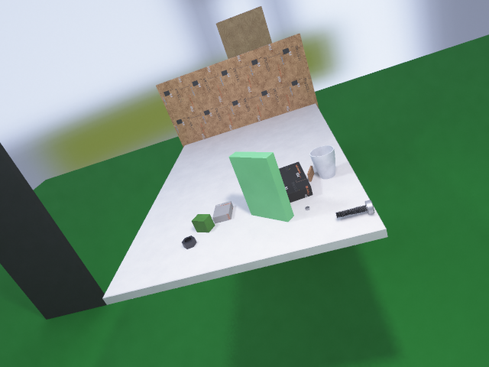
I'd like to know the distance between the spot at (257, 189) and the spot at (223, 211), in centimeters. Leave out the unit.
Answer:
18.4
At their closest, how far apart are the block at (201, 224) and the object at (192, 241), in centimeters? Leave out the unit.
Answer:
4.1
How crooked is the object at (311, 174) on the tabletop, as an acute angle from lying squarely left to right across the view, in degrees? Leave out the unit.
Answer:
70
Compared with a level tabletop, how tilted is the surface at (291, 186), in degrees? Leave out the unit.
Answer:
18
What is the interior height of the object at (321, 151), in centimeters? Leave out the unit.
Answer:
9.0
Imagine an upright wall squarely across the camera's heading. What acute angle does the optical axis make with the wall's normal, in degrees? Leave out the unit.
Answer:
25
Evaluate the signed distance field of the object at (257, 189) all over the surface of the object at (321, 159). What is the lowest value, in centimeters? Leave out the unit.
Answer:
19.5
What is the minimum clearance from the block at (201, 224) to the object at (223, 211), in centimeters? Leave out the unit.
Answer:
0.8
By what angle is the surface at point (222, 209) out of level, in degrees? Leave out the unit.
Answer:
0
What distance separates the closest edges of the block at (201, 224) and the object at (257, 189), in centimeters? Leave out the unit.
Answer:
12.8
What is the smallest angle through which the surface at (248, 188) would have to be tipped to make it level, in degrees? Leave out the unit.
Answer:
90
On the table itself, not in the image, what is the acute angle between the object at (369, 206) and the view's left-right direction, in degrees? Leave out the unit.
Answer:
4
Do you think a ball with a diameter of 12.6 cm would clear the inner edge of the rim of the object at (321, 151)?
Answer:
No
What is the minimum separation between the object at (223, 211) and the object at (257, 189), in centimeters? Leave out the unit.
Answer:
7.1
